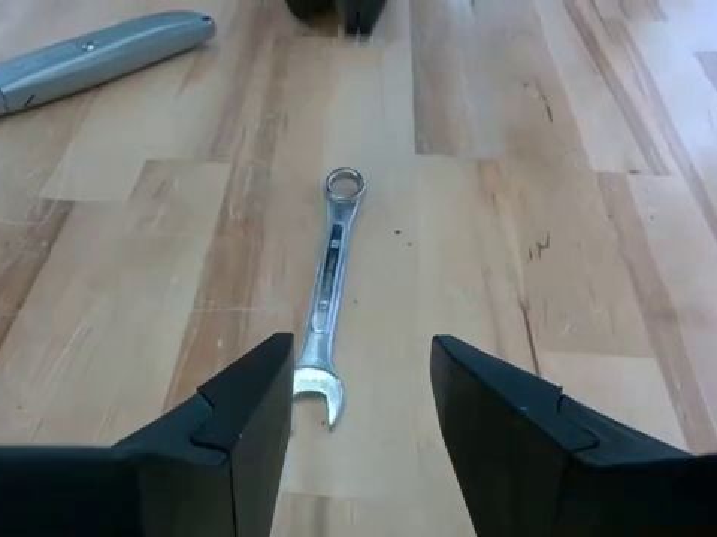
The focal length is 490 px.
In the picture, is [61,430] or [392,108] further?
[392,108]

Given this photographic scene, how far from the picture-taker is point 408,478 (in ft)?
0.521

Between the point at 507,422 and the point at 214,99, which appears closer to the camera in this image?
the point at 507,422

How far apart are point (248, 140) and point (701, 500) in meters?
0.243

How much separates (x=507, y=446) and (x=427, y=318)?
123 millimetres

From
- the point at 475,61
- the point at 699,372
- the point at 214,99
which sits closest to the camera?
the point at 699,372

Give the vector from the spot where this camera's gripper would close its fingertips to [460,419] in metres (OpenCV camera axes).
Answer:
(0.017, 0.007, -0.021)

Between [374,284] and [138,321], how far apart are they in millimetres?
96

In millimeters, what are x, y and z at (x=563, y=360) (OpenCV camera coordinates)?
(77, 35, 189)

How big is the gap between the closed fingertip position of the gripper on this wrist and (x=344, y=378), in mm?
71

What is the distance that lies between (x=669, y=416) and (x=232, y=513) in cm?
17.4

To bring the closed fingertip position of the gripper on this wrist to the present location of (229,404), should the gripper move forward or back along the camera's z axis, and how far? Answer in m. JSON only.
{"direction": "back", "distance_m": 0.040}

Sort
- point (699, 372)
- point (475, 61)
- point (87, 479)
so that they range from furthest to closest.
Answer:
1. point (475, 61)
2. point (699, 372)
3. point (87, 479)

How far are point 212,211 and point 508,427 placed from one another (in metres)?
0.181

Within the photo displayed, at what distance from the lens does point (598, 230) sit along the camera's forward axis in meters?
0.230

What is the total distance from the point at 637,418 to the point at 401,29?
27.0 cm

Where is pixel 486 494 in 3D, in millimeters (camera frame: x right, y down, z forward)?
(21, 37, 80)

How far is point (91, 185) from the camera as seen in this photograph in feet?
0.738

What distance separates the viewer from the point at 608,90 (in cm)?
29.7

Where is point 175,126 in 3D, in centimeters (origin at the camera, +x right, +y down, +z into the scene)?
(-9.9, -7.7, 25.5)

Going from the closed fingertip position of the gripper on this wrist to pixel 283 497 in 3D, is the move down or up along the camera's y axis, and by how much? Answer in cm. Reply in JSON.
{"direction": "down", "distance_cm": 5.3}

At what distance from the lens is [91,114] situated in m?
0.257

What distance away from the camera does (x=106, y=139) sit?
0.245 metres

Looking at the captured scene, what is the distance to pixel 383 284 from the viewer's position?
0.204 metres

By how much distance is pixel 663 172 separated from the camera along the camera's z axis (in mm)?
257

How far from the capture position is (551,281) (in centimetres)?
21.1
